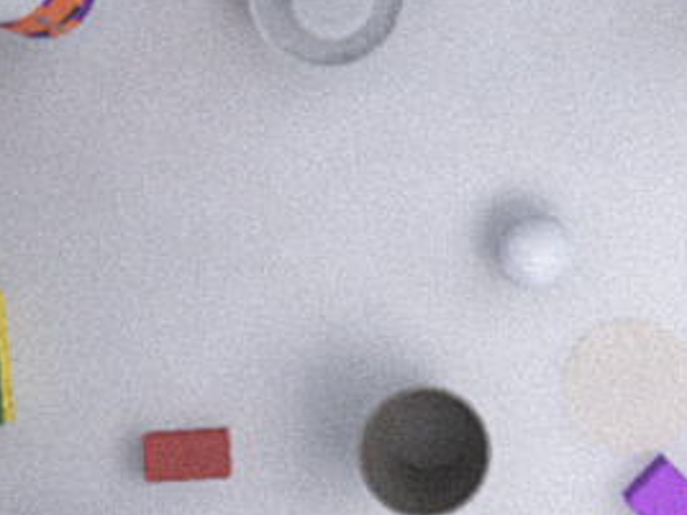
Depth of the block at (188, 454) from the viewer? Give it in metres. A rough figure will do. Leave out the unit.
1.2
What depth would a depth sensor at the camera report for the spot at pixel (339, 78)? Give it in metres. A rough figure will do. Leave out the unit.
1.2
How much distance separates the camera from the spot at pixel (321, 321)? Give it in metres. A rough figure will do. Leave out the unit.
1.2
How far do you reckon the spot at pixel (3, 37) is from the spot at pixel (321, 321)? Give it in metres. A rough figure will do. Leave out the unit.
0.3
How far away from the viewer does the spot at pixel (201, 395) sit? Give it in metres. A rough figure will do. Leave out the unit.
1.2
